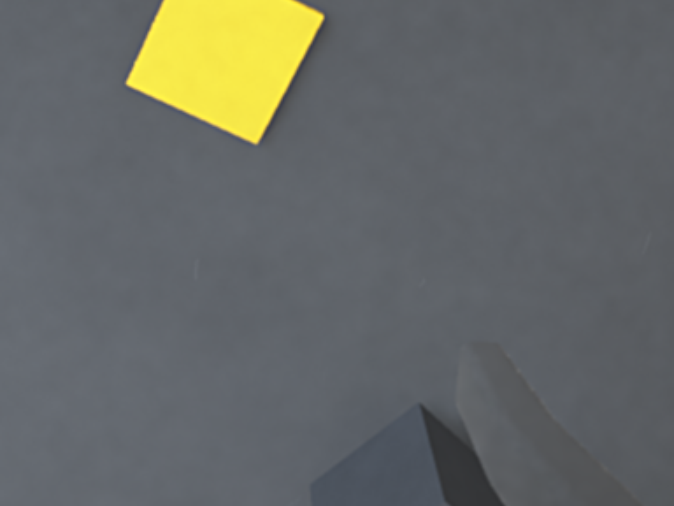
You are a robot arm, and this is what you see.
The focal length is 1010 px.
- What distance is there between the tile at x=223, y=46 and the spot at pixel x=332, y=448? (Unit: centimeters)
- The 3D distance between the tile at x=223, y=46 and the spot at pixel x=332, y=448 comes to 16 cm.
- How far is the tile at x=223, y=46 from me, looking through this camera? (Unit: centimeters)
- The tile at x=223, y=46 sits 31 cm from the camera.
- For the log: distance between the spot at pixel x=123, y=260 and the spot at pixel x=202, y=190? (Unit: centimeters)
- The spot at pixel x=123, y=260 and the spot at pixel x=202, y=190 sit about 4 cm from each other.
